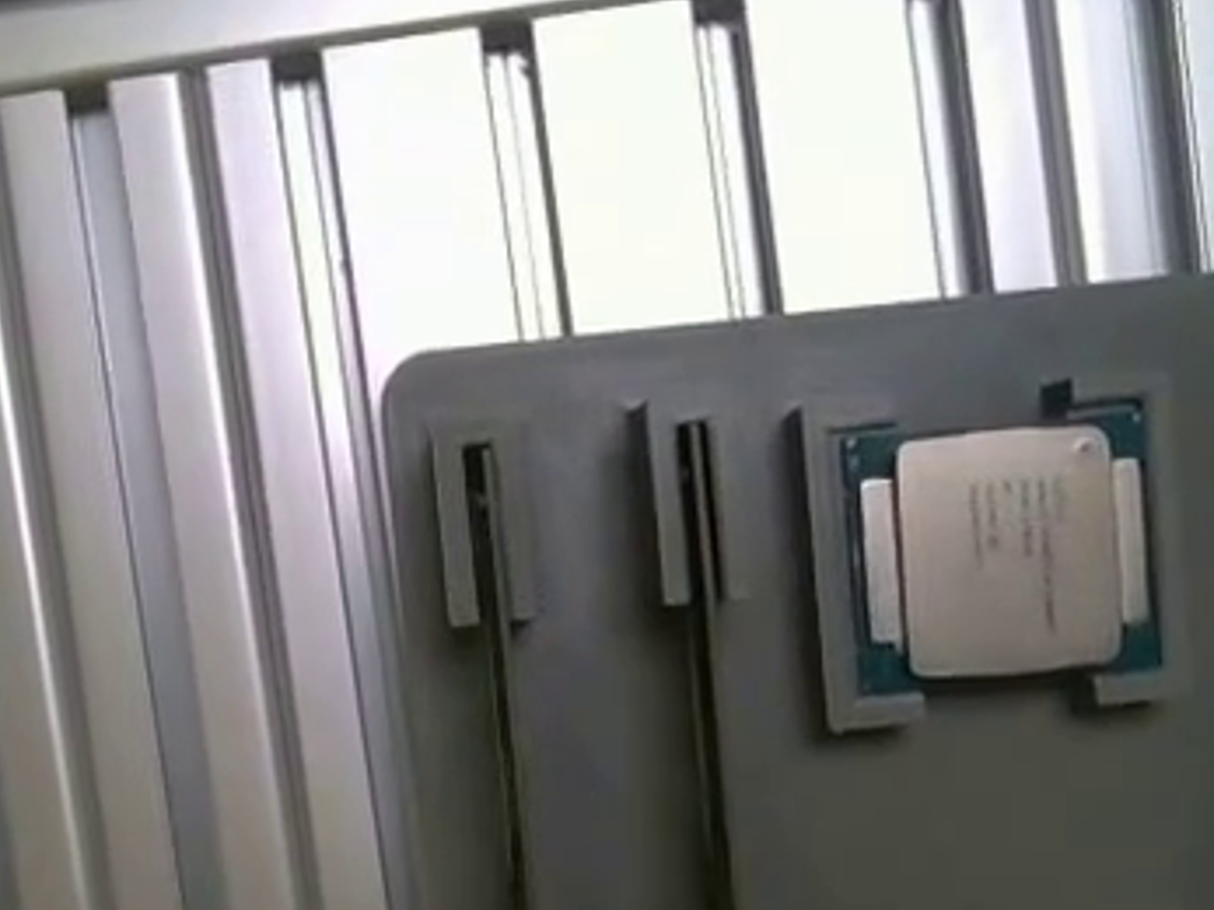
How wide is the processor chip at pixel <1005, 519>, for grasping purposes? In centimetres, please. Leave out the unit.
Answer:
3.8
